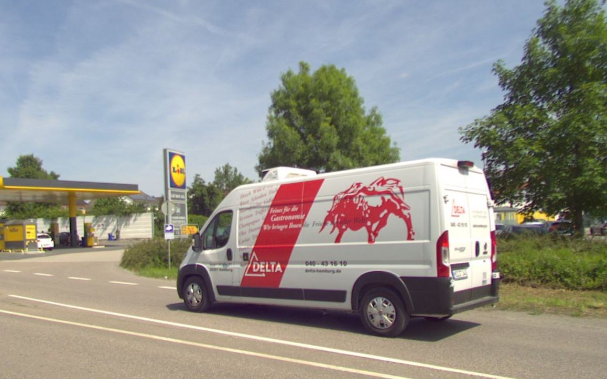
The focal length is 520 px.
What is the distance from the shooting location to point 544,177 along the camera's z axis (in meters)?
8.23

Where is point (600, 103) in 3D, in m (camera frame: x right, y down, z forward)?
(9.37, -2.58, 18.43)

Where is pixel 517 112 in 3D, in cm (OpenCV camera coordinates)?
(750, -262, 2014)

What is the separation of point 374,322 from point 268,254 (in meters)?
2.09

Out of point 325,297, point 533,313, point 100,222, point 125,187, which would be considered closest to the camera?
point 533,313

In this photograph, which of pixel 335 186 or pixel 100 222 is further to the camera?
pixel 100 222

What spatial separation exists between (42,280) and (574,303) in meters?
17.0

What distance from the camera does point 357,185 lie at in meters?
8.01

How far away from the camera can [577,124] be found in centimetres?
1833

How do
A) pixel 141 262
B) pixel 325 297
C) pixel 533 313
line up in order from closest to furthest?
pixel 533 313
pixel 325 297
pixel 141 262

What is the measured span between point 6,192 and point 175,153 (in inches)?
829

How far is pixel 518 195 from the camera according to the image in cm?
679

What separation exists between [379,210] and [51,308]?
7427 mm

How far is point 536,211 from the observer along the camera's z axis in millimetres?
7583

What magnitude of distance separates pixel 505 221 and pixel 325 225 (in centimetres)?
258

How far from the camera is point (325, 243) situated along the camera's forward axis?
819 cm

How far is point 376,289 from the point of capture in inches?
301

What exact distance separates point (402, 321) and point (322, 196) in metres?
2.56

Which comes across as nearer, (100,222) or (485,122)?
(485,122)

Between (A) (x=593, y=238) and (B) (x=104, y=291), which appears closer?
(B) (x=104, y=291)

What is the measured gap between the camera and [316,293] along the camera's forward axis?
8.22 metres

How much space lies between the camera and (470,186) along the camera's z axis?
703cm

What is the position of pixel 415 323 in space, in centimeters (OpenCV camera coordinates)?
(181, 214, 873)
